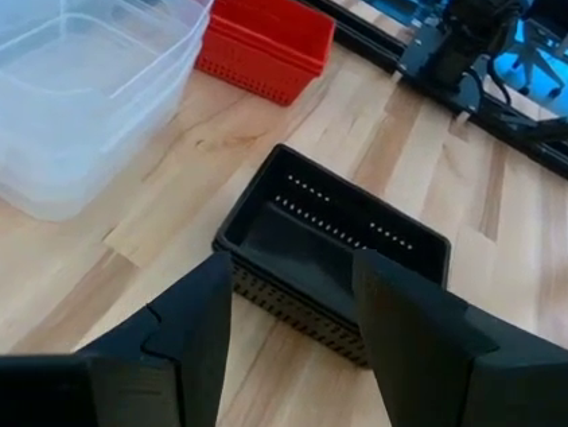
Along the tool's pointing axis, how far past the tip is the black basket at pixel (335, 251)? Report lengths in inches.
About 9.3 in.

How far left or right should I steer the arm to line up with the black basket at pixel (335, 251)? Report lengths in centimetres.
6.0 cm to the right, roughly.

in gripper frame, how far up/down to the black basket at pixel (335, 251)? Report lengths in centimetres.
Shift 11.7 cm down.

